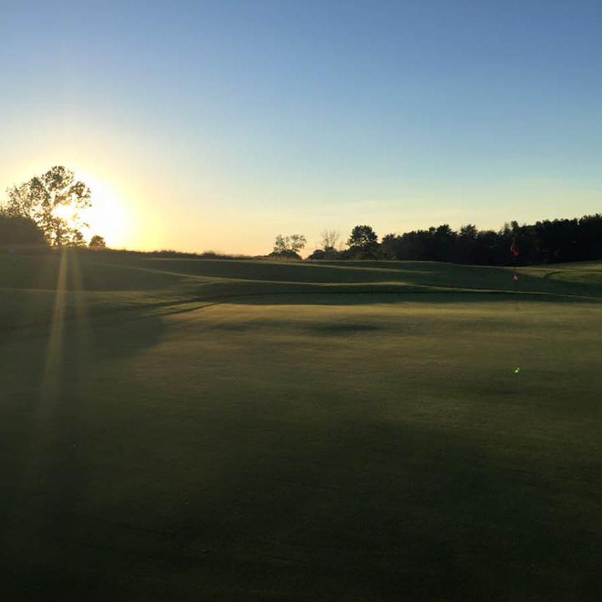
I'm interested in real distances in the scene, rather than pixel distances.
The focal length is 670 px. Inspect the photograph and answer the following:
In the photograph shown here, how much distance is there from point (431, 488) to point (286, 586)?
6.15 feet

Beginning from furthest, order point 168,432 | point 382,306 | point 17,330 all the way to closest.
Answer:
1. point 382,306
2. point 17,330
3. point 168,432

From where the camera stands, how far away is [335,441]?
6926 millimetres

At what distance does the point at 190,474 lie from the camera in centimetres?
605

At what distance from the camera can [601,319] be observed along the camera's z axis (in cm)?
1847

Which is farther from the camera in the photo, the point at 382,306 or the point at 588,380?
the point at 382,306

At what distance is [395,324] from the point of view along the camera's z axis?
57.7 feet

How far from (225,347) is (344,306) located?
438 inches

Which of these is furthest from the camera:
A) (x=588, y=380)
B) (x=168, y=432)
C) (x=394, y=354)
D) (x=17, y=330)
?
(x=17, y=330)

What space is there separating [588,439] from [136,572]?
4735 mm

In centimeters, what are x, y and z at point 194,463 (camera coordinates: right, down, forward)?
(-101, 155, 633)

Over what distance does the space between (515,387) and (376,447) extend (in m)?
3.47

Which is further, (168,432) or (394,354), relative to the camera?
(394,354)

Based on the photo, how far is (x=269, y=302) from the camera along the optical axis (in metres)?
25.7

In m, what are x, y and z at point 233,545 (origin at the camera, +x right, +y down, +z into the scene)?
(-0.47, 1.72, 4.69)

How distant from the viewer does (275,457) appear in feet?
21.1

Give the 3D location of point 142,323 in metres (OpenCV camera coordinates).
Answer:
(-4.27, 0.60, 17.97)

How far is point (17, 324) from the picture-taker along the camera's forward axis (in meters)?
17.3

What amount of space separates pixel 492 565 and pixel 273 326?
1310cm

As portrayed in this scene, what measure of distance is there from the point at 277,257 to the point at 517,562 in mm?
67596

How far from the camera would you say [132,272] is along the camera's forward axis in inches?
1510

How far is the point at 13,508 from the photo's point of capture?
17.7ft

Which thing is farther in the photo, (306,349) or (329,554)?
(306,349)
